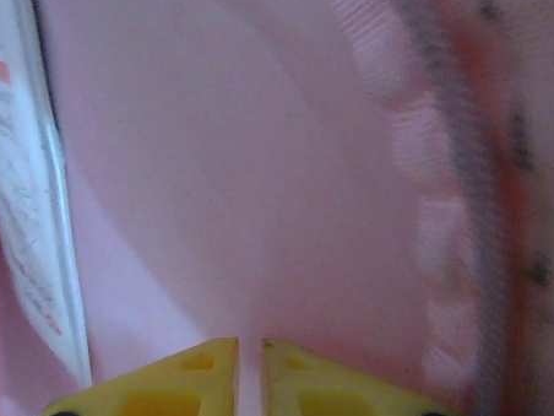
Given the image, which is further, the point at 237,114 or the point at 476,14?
the point at 237,114

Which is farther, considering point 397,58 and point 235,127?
point 235,127

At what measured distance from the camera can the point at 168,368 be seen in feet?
0.253

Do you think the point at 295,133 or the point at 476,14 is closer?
the point at 476,14

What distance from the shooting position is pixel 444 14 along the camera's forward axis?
0.242 ft

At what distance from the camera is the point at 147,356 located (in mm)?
144

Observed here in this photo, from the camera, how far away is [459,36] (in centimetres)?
7.3

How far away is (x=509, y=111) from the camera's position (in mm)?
72

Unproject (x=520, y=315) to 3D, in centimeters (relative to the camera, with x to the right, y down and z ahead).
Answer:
(3.8, 1.7, 7.8)

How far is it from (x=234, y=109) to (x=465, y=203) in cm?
4.9

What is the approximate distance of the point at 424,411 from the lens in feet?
0.221

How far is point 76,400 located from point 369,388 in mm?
43

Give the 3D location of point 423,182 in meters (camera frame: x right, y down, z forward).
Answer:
(0.024, -0.004, 0.081)

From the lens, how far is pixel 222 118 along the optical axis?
104 mm

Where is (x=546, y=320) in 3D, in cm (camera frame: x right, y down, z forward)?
(4.0, 1.7, 7.6)

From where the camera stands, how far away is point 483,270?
0.257ft

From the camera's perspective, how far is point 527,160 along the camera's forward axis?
0.072 metres

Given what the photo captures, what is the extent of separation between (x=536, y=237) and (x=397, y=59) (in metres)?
0.034

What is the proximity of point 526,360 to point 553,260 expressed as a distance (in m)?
0.017

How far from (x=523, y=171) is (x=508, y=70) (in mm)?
15
